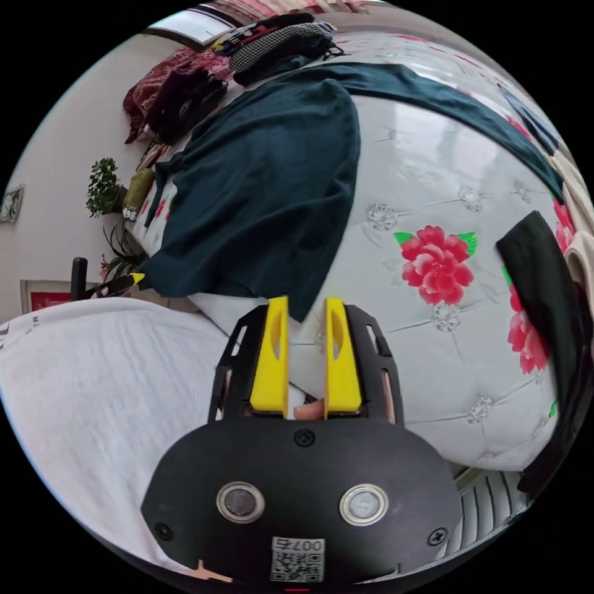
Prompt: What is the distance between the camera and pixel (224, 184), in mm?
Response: 339mm

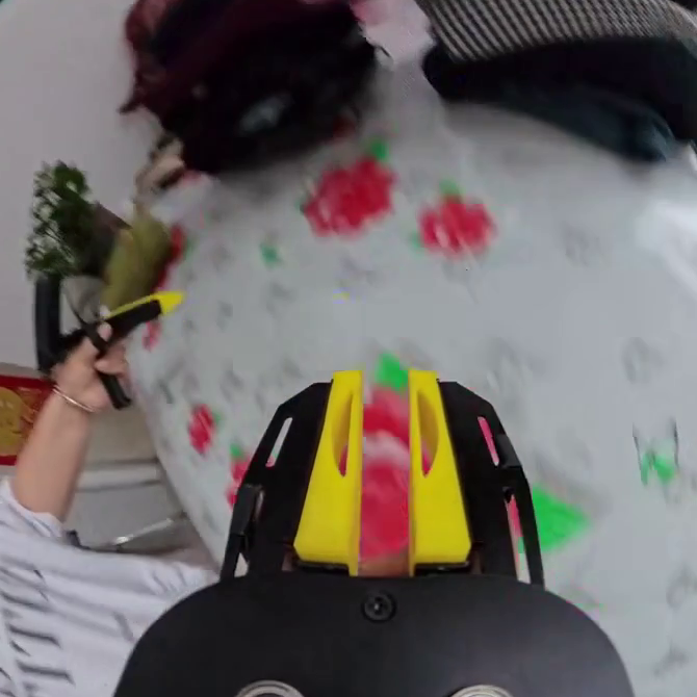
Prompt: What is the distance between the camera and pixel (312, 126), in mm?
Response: 447mm

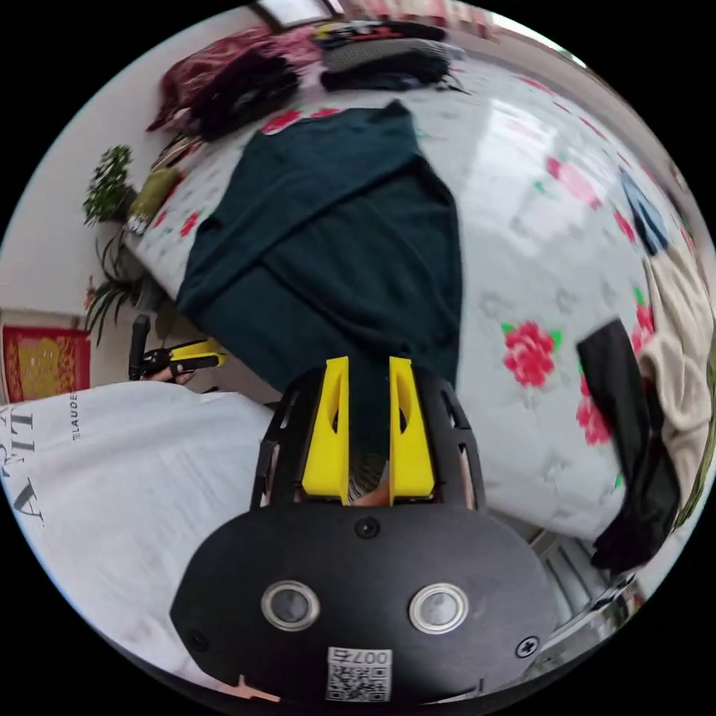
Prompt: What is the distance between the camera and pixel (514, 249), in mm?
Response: 255mm

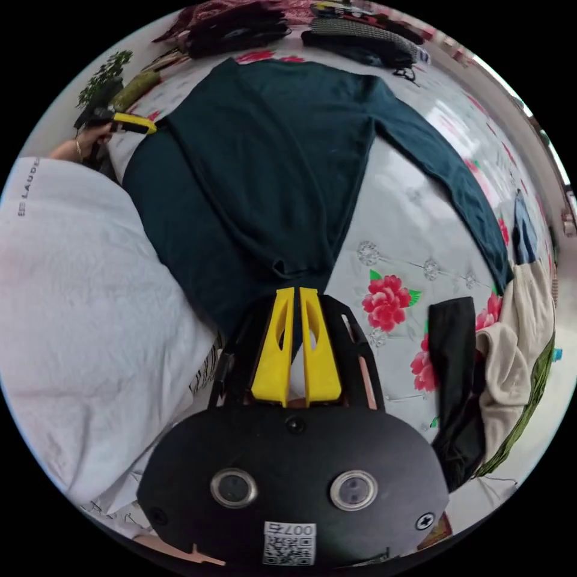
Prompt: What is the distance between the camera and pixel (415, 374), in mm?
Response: 289mm

